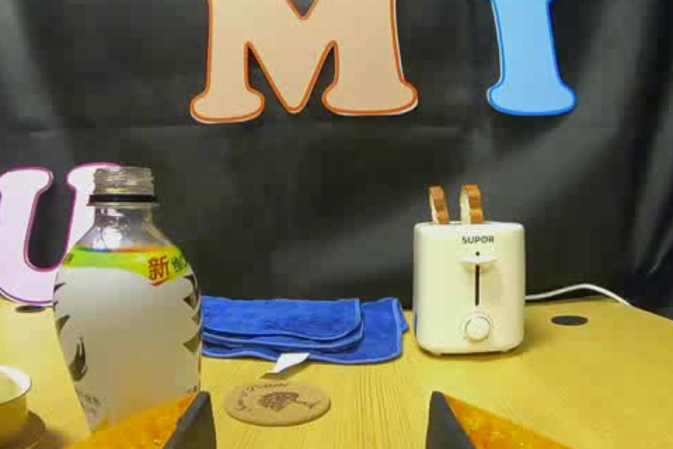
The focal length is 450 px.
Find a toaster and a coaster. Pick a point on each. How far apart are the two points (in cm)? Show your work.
Toaster: pixel (471, 284), depth ~ 46.5 cm
Coaster: pixel (276, 401), depth ~ 37.0 cm
Offset across the image ~ 22.9 cm
Depth offset = 46.5 - 37.0 = 9.5 cm
Total distance = sqrt(offset across the image**2 + depth offset**2) = sqrt(22.9**2 + 9.5**2) = 24.8 cm
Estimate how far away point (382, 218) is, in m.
0.72
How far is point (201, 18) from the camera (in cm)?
70.8
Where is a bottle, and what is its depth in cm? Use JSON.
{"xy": [128, 307], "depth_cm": 14.3}
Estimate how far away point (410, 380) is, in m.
0.42
